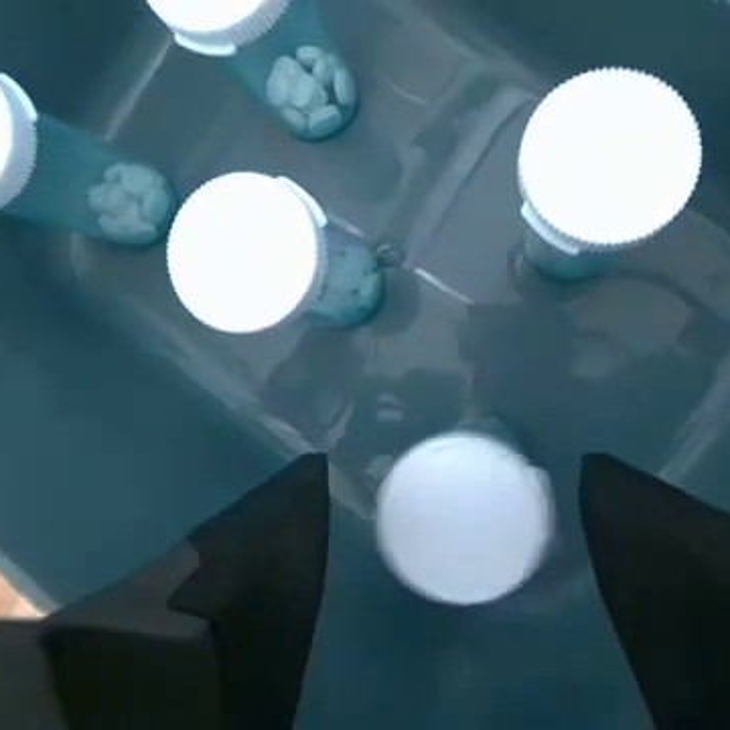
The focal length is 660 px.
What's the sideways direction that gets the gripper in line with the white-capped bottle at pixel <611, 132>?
right

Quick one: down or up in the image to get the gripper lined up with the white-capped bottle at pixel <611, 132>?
up

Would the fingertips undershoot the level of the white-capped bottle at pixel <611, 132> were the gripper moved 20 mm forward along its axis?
no

